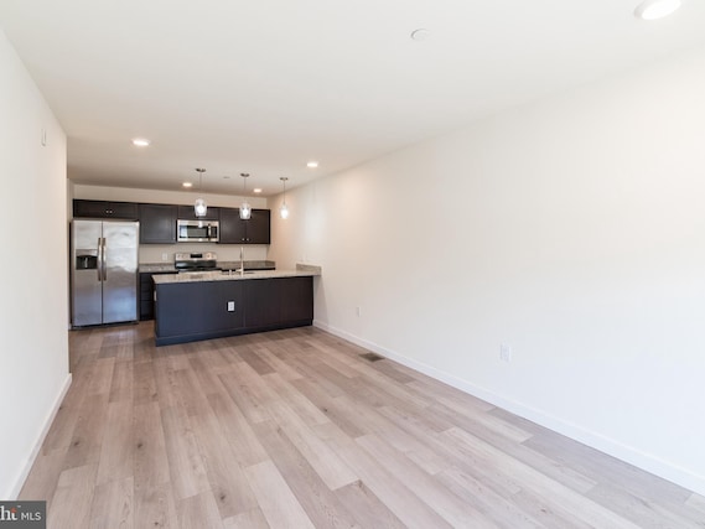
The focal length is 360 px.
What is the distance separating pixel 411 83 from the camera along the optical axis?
92.9 inches

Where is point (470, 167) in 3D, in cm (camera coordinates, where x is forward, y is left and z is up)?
(313, -102, 84)

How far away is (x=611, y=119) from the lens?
87.7 inches

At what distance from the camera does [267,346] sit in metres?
4.63

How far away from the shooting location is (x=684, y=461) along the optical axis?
6.43 ft

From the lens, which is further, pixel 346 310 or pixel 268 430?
pixel 346 310

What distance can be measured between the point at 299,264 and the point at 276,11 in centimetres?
483

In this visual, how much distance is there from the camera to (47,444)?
2339mm

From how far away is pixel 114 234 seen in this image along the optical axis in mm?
5653

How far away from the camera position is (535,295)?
8.71 ft

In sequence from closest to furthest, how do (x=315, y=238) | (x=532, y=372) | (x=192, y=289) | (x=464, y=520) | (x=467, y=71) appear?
(x=464, y=520) < (x=467, y=71) < (x=532, y=372) < (x=192, y=289) < (x=315, y=238)

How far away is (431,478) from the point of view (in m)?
2.02

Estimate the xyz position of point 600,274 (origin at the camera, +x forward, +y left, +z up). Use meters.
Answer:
(2.30, -1.59, -0.06)

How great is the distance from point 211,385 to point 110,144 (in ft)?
8.69

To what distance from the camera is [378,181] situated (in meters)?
4.30

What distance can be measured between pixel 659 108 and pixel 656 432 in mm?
1860

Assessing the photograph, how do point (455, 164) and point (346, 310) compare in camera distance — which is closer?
point (455, 164)

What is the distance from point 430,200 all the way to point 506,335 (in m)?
1.45

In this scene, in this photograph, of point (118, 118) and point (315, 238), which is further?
point (315, 238)

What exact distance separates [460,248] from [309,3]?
2248 millimetres

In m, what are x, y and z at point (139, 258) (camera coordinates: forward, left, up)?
(6.29, 3.67, 0.11)

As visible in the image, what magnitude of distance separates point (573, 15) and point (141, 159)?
4.45 metres

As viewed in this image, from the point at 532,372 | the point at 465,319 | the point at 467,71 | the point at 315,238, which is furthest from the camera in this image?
the point at 315,238
